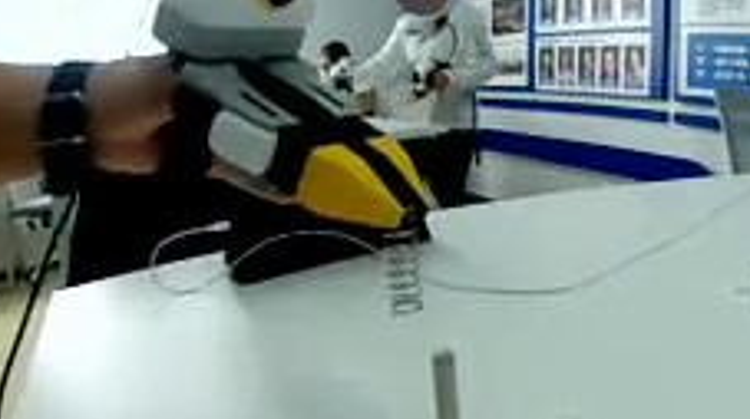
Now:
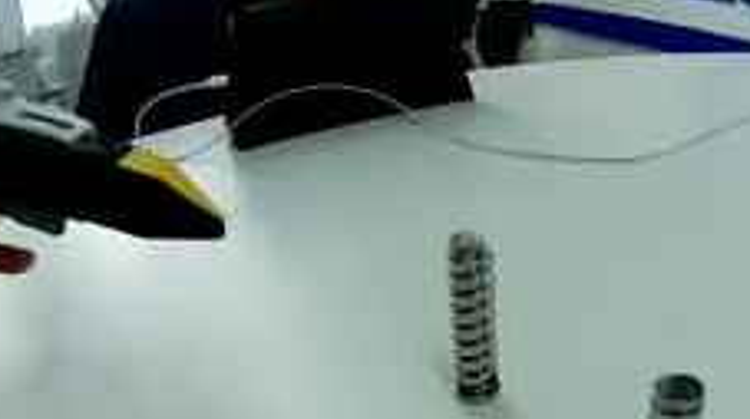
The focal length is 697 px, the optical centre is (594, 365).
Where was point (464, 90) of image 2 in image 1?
[422, 232]
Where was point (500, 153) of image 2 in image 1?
[453, 288]
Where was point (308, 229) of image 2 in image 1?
[311, 352]
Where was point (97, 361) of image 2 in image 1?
out of view
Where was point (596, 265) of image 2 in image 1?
[529, 373]
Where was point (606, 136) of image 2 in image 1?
[539, 271]
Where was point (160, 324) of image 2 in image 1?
out of view
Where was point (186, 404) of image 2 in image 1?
out of view
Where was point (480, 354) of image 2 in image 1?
out of view
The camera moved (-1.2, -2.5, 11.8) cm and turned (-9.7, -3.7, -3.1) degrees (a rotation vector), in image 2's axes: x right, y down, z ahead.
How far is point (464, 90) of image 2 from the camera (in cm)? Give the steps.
Match in image 1: (422, 232)
Lens distortion: too large to triangulate
Depth ≈ 61.2 cm
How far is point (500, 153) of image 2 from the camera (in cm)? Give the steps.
Match in image 1: (453, 288)
Lens distortion: too large to triangulate
Depth ≈ 47.3 cm
